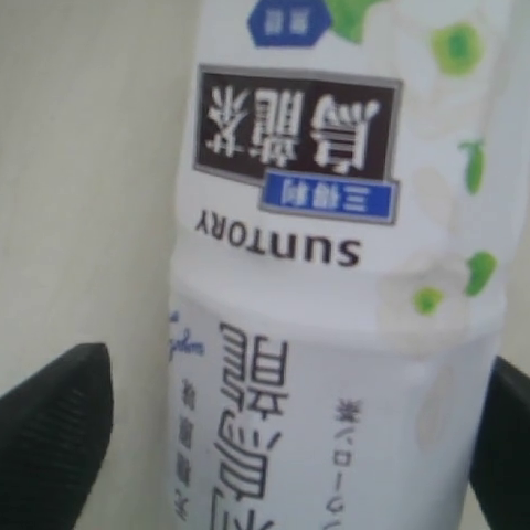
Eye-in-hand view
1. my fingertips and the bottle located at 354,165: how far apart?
Estimated at 63 millimeters.
